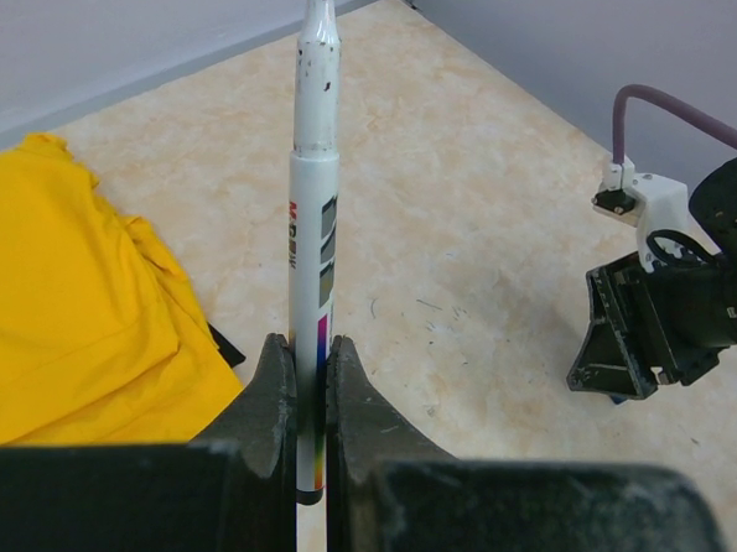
How far into the scene is the spot at pixel (156, 359), counting from the camera? Answer: About 35.7 centimetres.
How far into the scene is the spot at pixel (211, 295), counting from the camera? Answer: About 44.4 centimetres.
How far into the scene is the spot at pixel (62, 225), counting from the camera? Answer: About 38.6 centimetres.
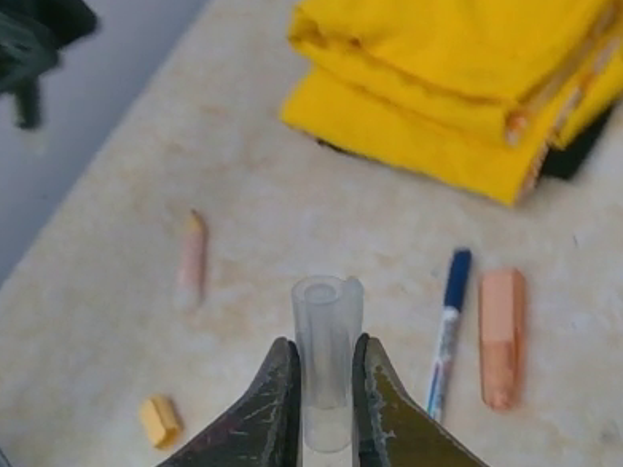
How far into the scene is the spot at pixel (313, 13), counting from the camera? Answer: About 56.3 centimetres.
How far into the scene is the spot at pixel (534, 61), counting from the camera? Answer: About 43.1 centimetres.
How far into the scene is the spot at pixel (90, 230), counting from the camera? Answer: About 73.4 centimetres.
